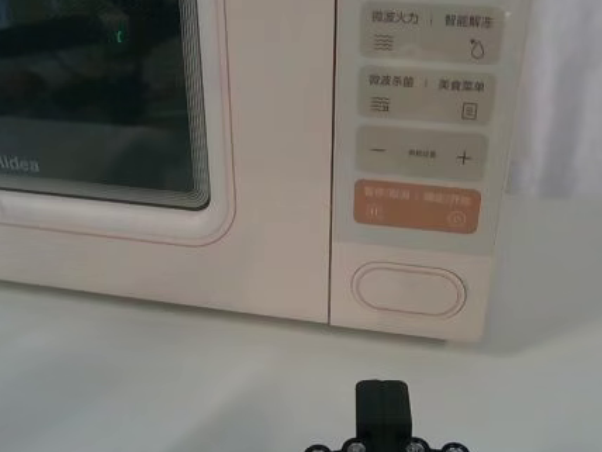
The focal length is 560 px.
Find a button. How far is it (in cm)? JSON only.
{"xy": [407, 287], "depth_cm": 27.9}
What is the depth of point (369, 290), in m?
0.28
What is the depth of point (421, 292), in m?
0.28
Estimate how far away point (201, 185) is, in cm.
27.9
